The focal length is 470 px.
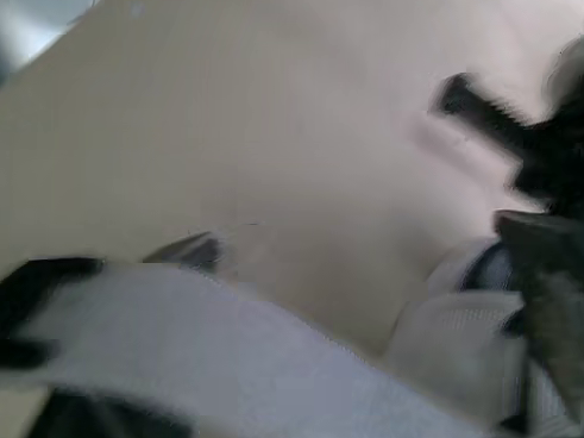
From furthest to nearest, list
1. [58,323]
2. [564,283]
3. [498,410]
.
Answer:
1. [498,410]
2. [564,283]
3. [58,323]

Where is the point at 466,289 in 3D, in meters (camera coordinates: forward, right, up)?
(0.143, 0.055, -0.022)

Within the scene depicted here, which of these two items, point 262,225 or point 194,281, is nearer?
point 194,281

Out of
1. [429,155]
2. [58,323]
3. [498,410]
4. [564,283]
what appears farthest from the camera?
[429,155]

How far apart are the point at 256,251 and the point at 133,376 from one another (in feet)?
0.244

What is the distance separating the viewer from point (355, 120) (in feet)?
0.536

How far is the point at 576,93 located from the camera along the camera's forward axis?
0.133 meters

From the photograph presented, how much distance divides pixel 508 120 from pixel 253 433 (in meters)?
0.112

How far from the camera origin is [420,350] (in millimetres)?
137

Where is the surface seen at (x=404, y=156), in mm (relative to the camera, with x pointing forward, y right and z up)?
(172, 42, 23)

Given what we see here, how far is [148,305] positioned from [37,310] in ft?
0.051

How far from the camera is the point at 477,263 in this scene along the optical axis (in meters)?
0.150

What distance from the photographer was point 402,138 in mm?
173

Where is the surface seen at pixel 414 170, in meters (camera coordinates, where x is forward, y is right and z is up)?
(0.172, 0.046, 0.018)

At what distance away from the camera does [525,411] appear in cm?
10.4

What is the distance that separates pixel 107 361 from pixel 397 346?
0.341 feet

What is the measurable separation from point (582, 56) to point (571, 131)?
2.2 cm

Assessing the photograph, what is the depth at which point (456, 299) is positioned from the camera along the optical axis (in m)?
0.141

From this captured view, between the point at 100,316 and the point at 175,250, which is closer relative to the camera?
the point at 100,316

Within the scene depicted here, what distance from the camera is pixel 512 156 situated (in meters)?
0.142

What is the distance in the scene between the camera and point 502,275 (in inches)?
5.52

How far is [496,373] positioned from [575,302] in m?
0.044

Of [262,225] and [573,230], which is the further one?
[262,225]
